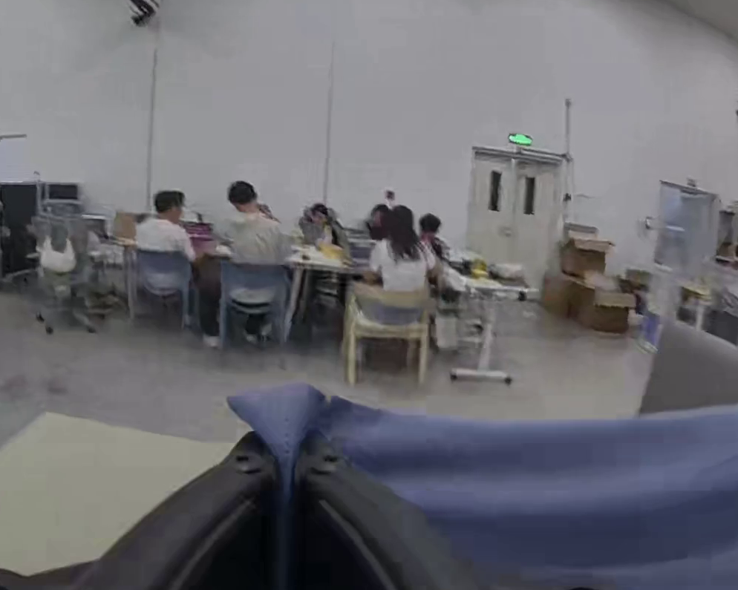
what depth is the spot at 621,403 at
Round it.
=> I'd estimate 294 cm.
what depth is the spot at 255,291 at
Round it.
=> I'd estimate 290 cm.
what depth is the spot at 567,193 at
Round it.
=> I'd estimate 606 cm.
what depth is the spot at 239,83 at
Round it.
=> I'd estimate 514 cm.
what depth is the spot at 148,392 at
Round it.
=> I'd estimate 237 cm.
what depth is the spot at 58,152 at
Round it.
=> I'd estimate 501 cm.
